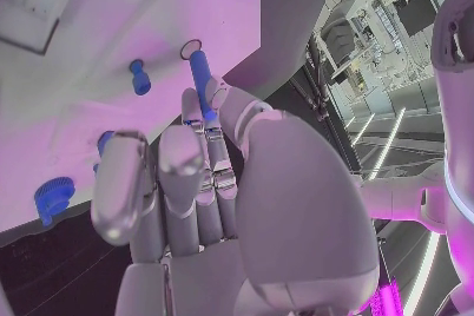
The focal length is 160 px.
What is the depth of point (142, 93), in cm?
10.5
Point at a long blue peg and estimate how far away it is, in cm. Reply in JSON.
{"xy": [199, 74], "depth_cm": 13.2}
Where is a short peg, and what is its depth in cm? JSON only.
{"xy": [139, 77], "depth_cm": 9.9}
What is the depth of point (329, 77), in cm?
283.4
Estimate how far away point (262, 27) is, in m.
0.198
